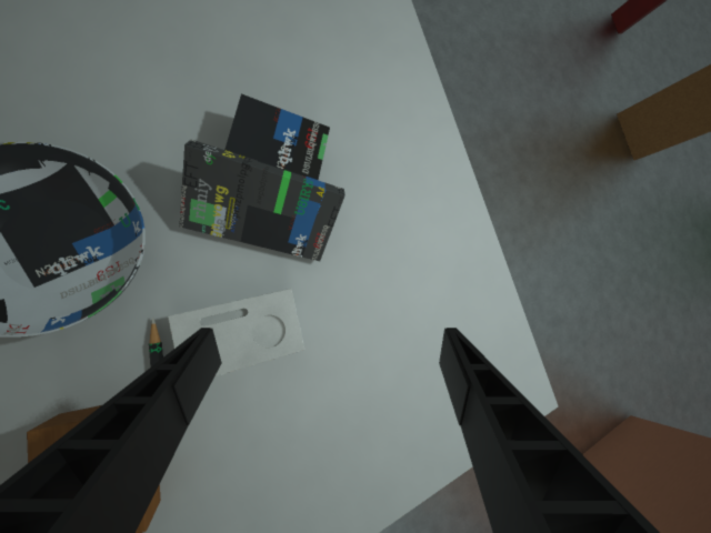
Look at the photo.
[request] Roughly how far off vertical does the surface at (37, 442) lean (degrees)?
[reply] 90
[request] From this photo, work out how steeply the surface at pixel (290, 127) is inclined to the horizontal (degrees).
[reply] 0
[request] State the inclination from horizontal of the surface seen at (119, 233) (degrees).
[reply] 33
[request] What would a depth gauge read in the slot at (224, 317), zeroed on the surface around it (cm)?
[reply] 0.5
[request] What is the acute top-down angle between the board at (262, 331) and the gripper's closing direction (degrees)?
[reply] 14
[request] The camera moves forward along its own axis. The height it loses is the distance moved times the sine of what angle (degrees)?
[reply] 70
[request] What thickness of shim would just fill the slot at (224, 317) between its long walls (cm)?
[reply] 0.7
